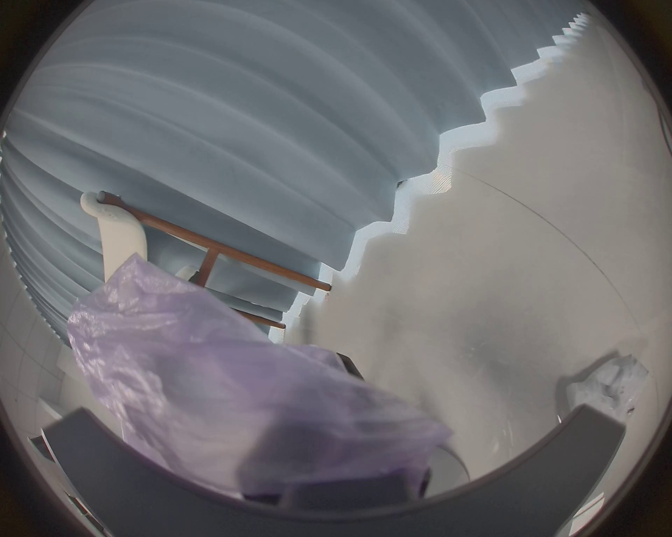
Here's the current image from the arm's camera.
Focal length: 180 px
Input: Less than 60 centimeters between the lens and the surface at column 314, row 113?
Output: yes
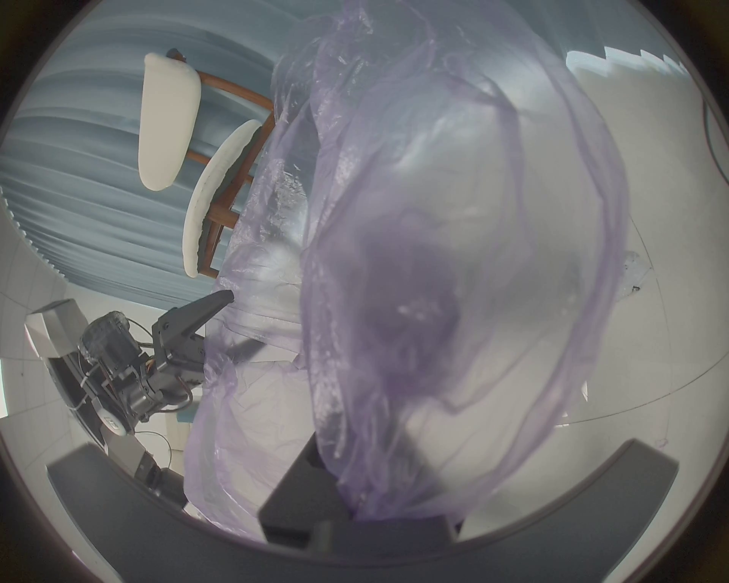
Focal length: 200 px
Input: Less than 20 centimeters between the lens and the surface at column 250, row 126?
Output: no
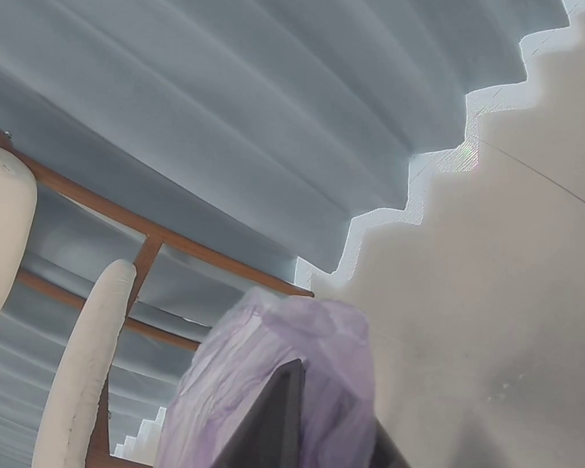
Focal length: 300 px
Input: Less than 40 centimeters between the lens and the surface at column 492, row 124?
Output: no
